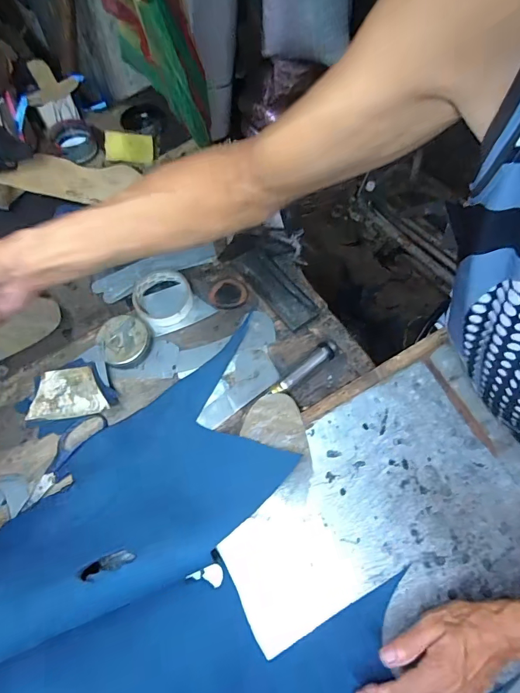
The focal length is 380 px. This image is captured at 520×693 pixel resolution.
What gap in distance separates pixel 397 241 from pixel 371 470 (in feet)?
4.667

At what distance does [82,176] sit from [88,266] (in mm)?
369

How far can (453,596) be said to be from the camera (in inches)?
16.35

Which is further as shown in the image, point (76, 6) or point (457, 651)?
point (76, 6)

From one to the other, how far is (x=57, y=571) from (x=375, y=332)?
1.419 meters

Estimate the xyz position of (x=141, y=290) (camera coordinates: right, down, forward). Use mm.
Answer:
(-180, -85, 584)

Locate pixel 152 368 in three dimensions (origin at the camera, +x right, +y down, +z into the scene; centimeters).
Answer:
(-15.4, 3.1, 54.8)

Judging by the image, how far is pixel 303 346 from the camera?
55.2cm

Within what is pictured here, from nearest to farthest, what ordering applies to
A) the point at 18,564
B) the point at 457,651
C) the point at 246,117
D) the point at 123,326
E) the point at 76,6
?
the point at 457,651
the point at 18,564
the point at 123,326
the point at 76,6
the point at 246,117

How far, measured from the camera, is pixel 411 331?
1475 millimetres

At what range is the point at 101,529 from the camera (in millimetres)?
424

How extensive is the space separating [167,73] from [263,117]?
1169mm

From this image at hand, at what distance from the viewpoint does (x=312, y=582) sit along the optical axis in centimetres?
42.5

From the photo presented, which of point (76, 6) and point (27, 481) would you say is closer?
point (27, 481)

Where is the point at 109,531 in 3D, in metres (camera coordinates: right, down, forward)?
(-0.165, 0.202, 0.419)

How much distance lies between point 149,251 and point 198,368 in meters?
0.198

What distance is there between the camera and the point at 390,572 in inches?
16.80

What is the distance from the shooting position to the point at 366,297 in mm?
1600

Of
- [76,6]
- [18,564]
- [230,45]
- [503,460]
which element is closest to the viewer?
[18,564]

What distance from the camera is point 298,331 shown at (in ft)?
1.834

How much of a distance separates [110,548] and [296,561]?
0.203 meters

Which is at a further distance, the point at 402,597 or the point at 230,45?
the point at 230,45

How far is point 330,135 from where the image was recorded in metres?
0.280
